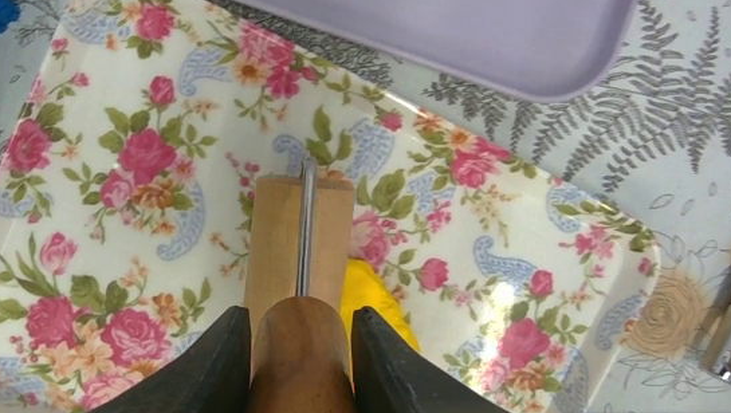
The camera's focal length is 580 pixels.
Question: For this photo, is the spot at pixel <122, 188> or the spot at pixel <730, 203> closer to the camera?
Answer: the spot at pixel <122, 188>

Question: the depth at the spot at pixel <331, 22>?
Answer: around 27.6 cm

Question: camera to the spot at pixel <437, 251> distance pls
Answer: around 28.5 cm

Question: How much distance separates the camera from the spot at pixel <525, 86>?
Answer: around 29.0 cm

